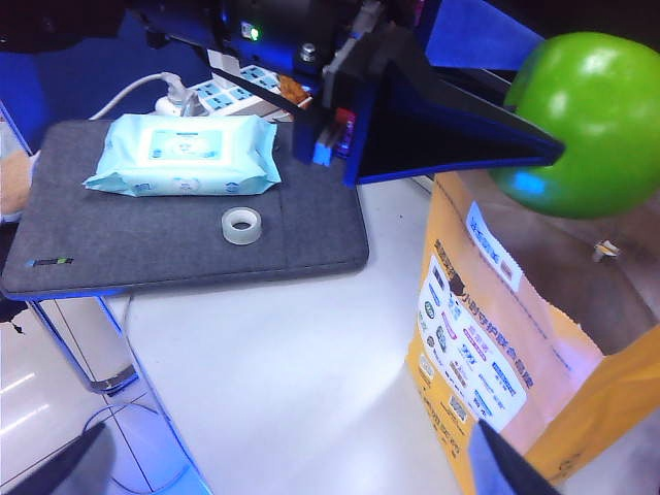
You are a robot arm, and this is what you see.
[request] Measure how far the green apple at <588, 87> is from the gripper's fingertips.
[reply] around 17.3 centimeters
[request] What's the depth to the bag at <498, 356>?
[reply] around 27.7 centimeters
[request] How far should you strafe to line up with the bag at <498, 356>?
[reply] 10.2 centimeters to the right
